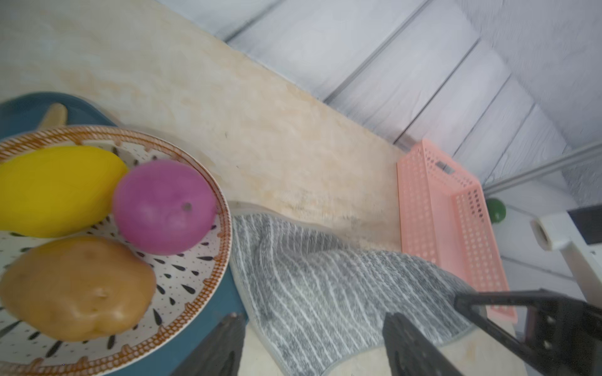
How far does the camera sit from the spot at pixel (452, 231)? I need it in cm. 57.9 cm.
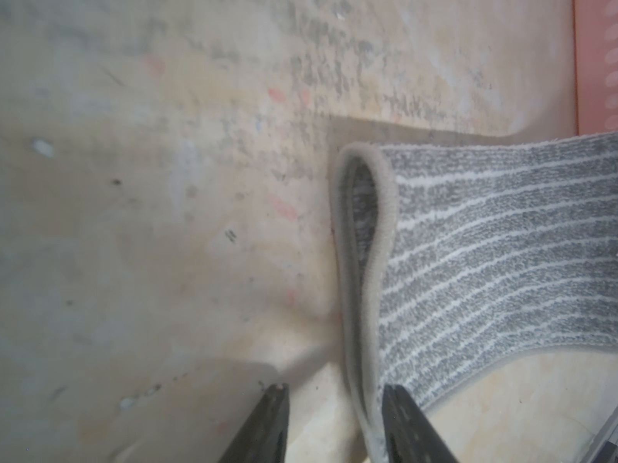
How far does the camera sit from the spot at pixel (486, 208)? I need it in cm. 13.2 cm.
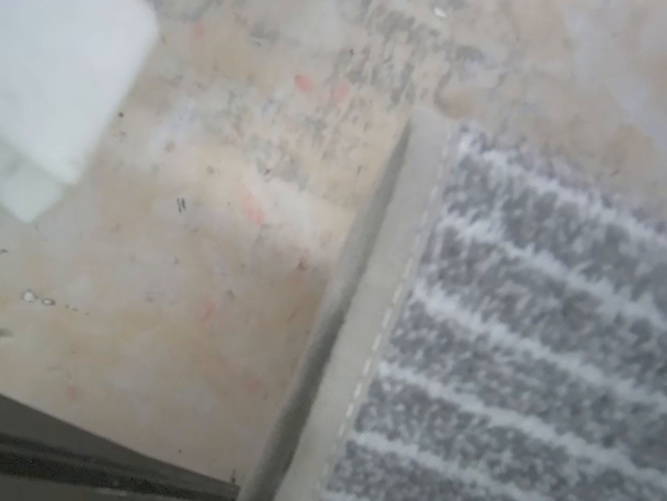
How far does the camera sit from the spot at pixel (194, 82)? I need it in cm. 14.5 cm.
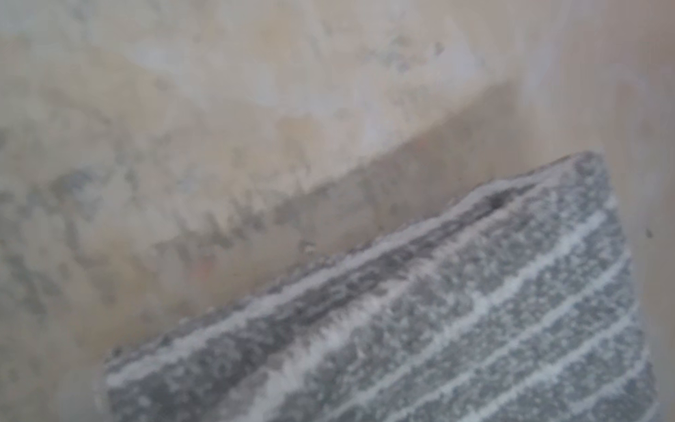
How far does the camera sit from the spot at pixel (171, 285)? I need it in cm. 8.9 cm.
